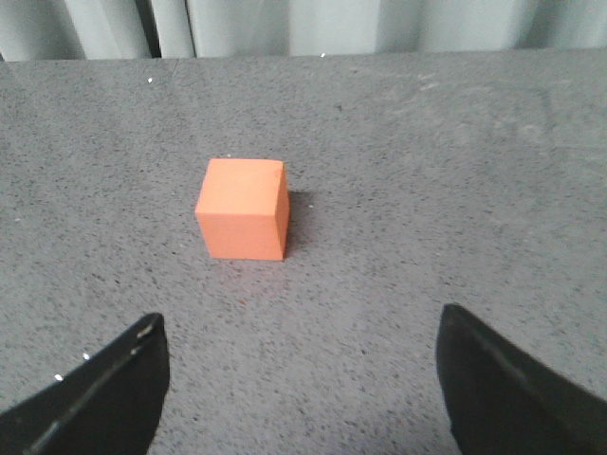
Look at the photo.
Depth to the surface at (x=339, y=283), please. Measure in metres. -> 0.370
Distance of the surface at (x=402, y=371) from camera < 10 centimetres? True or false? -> false
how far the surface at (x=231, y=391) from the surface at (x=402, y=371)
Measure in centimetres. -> 11.7
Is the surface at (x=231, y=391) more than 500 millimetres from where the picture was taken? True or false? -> false
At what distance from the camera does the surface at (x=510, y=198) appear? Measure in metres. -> 0.420
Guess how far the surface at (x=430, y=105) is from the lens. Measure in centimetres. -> 51.3
